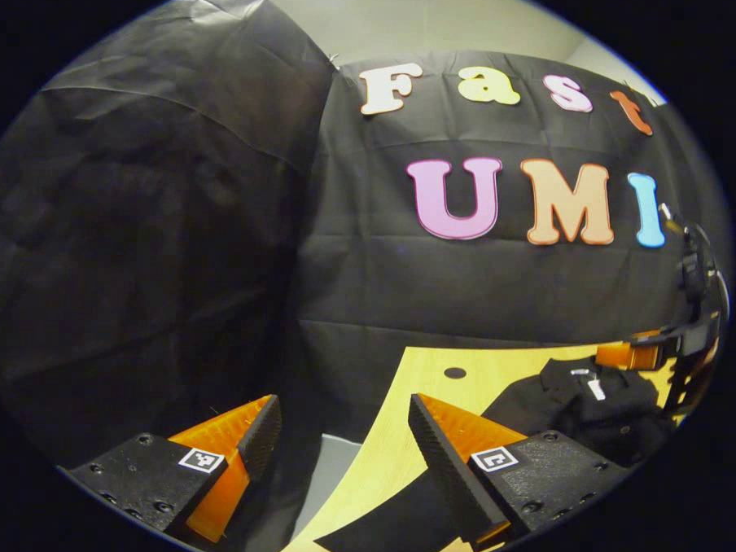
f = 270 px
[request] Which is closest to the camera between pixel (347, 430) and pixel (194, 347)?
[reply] pixel (194, 347)
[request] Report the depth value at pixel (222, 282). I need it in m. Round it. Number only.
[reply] 0.45
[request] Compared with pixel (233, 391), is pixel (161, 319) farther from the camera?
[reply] no
